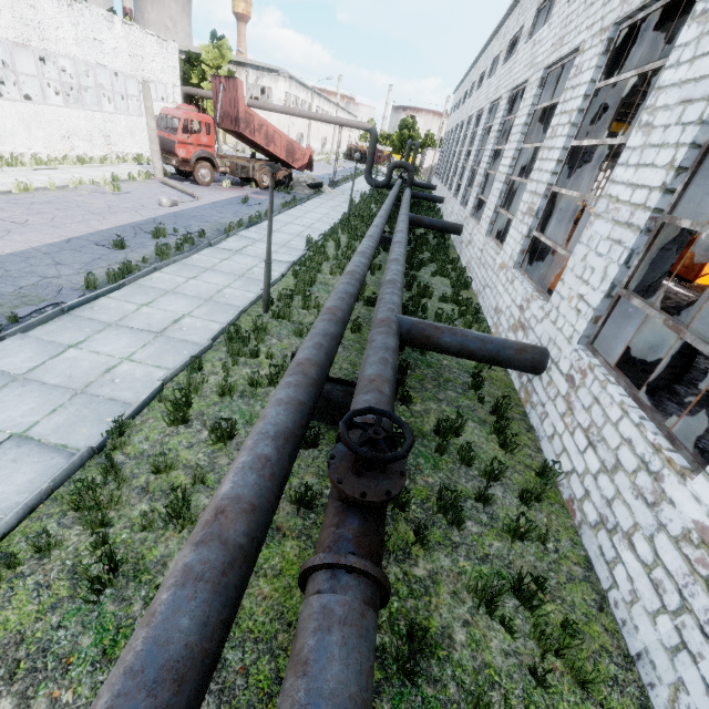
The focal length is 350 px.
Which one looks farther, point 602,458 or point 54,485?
point 602,458

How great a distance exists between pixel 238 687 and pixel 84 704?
1144 millimetres

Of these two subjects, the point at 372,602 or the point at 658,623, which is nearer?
the point at 372,602

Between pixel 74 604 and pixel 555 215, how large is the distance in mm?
11851

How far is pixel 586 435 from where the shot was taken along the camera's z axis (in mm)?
5172

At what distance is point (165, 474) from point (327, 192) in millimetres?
28198

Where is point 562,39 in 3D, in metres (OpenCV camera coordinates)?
(5.86, -8.90, 10.01)

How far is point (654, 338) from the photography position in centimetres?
745

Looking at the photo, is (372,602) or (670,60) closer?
(372,602)

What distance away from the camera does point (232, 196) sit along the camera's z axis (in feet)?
67.8

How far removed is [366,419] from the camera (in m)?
4.06

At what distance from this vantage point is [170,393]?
5824mm

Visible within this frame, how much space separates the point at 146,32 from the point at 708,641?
37485mm

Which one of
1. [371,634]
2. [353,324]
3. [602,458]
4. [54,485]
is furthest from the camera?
[353,324]

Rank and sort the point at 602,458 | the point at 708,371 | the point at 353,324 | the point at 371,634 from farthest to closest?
1. the point at 708,371
2. the point at 353,324
3. the point at 602,458
4. the point at 371,634

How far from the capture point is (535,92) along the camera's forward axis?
37.3 ft

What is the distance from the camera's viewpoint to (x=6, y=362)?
226 inches

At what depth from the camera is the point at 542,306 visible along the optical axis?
24.6ft

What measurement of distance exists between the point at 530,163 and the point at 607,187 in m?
8.15

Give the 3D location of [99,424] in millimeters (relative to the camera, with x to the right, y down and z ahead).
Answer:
(-3630, 1000, 5039)

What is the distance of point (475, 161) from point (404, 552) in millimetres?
21662

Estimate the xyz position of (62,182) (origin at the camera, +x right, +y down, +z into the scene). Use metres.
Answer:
(-13.18, -7.78, 16.00)

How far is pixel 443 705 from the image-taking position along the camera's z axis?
10.2ft
